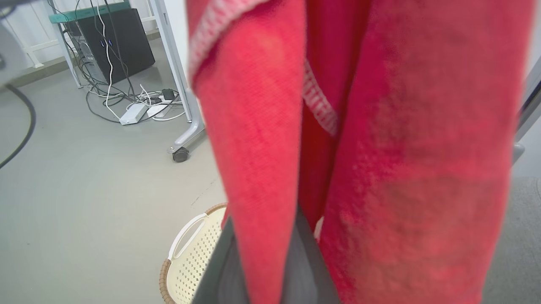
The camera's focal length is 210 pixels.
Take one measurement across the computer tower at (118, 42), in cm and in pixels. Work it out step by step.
True span ≈ 54.4 cm
Edge pixels: (79, 56), (145, 33)
Span in the image = √((145 - 79)² + (56 - 33)²) = 70 px
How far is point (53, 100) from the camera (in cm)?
139.3
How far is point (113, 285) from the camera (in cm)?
49.4
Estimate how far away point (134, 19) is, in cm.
163.5
